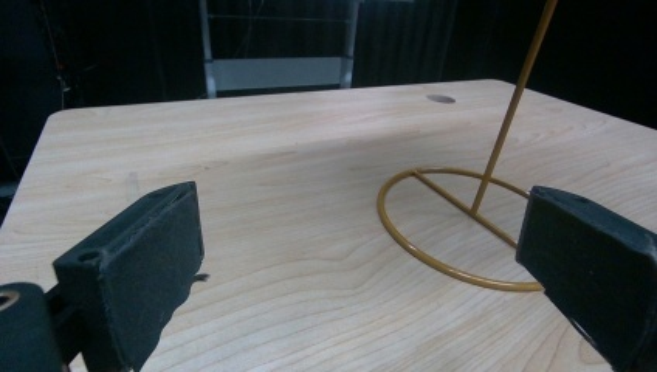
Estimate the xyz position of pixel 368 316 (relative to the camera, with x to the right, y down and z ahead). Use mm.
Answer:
(22, 74, 191)

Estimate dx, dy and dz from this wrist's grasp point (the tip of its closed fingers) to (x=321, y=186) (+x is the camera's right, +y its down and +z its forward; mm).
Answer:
(-16, -7, 192)

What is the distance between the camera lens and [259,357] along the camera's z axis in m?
0.17

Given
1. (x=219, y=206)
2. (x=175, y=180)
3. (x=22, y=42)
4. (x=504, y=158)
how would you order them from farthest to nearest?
(x=22, y=42), (x=504, y=158), (x=175, y=180), (x=219, y=206)

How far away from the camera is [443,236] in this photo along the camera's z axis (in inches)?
10.12

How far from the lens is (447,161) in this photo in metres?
0.37

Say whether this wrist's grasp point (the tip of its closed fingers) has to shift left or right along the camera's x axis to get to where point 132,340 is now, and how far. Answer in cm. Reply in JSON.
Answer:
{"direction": "left", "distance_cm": 4.7}

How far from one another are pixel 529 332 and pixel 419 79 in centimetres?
275.2

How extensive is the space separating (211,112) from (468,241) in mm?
349

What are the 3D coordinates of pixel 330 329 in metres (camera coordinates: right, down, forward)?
(0.001, 0.077, 0.182)

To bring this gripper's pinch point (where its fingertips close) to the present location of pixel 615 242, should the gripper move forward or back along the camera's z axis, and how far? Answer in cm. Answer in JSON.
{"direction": "back", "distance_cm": 5.3}

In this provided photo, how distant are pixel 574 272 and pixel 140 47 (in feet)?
5.60

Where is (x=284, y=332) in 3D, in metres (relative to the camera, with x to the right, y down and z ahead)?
(-0.024, 0.078, 0.178)

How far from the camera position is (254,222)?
0.838 feet

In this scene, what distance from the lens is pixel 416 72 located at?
2.68 meters

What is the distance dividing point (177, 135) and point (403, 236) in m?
0.27

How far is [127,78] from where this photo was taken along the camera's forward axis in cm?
154.1

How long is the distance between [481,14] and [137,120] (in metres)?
1.51

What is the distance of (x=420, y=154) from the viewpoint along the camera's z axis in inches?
15.04

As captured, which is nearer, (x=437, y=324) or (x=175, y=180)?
(x=437, y=324)

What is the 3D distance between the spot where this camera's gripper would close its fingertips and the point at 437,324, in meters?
0.12

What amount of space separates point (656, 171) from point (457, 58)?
51.91 inches

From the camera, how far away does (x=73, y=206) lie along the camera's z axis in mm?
255

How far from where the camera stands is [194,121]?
1.357 ft

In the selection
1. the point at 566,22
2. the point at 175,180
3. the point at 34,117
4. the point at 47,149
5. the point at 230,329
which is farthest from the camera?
the point at 566,22

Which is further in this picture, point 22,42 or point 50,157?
point 22,42

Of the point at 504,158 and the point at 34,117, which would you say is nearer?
the point at 504,158
